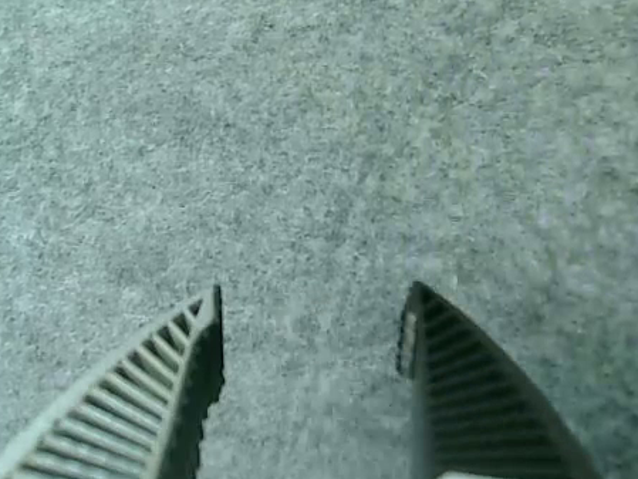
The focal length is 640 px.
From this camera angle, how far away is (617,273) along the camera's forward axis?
0.616 ft

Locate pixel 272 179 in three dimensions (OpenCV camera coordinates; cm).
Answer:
(-1.6, -2.0, 21.4)

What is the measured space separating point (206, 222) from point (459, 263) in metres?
0.082

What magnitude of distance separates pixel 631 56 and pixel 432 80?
0.204ft

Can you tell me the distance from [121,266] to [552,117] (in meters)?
0.147

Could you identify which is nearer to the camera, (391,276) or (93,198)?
(391,276)

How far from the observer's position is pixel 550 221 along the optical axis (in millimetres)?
196

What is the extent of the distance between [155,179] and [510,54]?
0.422 feet

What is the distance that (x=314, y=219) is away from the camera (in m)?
0.207

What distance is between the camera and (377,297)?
195 millimetres

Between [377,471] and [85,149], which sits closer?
[377,471]

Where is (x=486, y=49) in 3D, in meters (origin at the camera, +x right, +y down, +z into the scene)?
(0.057, -0.065, 0.221)

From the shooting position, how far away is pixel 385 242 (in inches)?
7.91

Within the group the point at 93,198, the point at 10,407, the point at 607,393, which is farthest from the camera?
the point at 93,198

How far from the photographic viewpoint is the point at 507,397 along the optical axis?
10.0 cm

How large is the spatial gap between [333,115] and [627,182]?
92 millimetres

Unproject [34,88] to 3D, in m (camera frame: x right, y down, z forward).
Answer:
(-0.112, -0.059, 0.244)

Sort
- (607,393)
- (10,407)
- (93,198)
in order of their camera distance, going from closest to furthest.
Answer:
1. (607,393)
2. (10,407)
3. (93,198)

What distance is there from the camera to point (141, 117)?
232 millimetres

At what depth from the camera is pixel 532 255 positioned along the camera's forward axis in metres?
0.193

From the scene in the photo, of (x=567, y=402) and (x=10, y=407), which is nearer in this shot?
(x=567, y=402)

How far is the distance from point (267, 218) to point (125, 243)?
0.049 m

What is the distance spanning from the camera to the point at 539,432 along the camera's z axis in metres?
0.093
